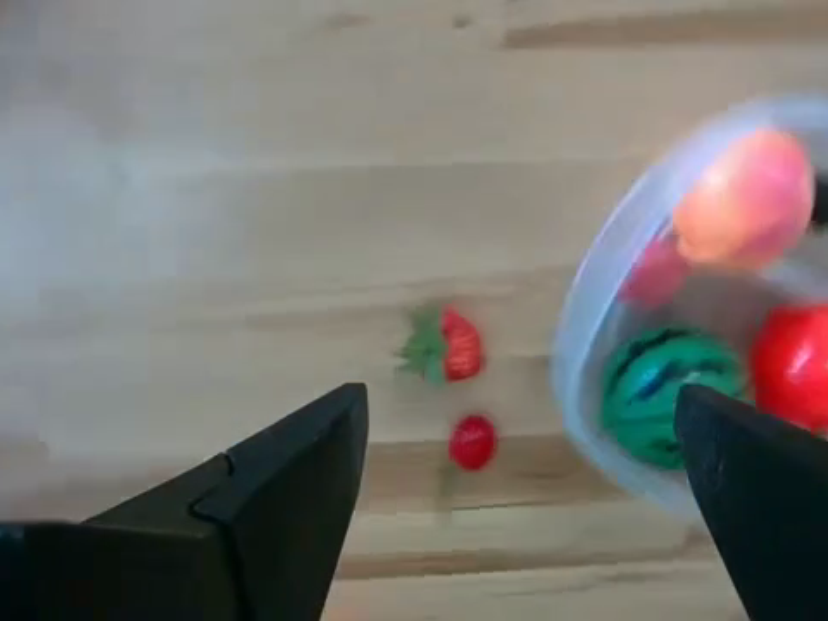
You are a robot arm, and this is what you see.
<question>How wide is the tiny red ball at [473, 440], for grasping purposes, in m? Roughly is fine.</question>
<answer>0.02 metres.</answer>
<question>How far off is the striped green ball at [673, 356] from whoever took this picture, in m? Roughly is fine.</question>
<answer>0.24 metres.</answer>
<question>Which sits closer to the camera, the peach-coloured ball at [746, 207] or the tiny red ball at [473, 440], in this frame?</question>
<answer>The peach-coloured ball.</answer>
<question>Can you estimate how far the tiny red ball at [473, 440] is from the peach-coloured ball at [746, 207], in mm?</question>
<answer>153 millimetres.</answer>
